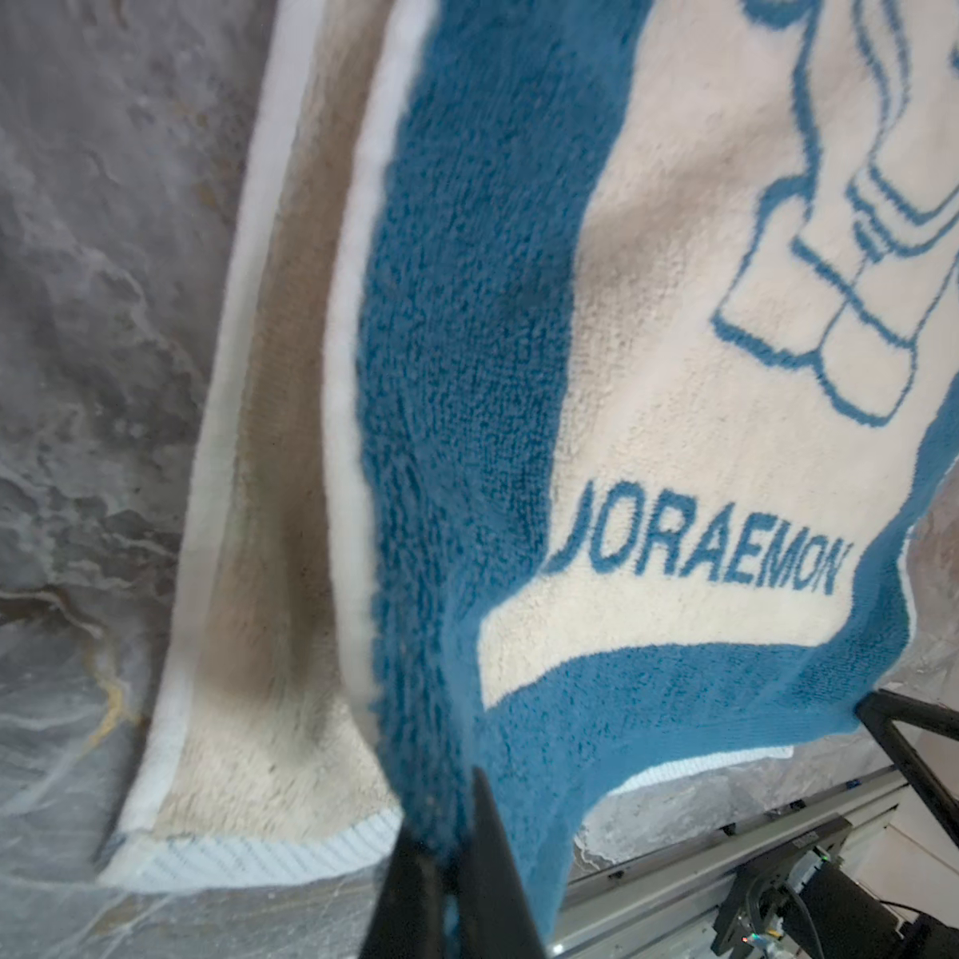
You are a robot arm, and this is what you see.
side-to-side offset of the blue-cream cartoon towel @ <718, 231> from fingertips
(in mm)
65 mm right
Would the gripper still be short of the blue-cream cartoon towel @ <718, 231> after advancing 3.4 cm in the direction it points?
yes
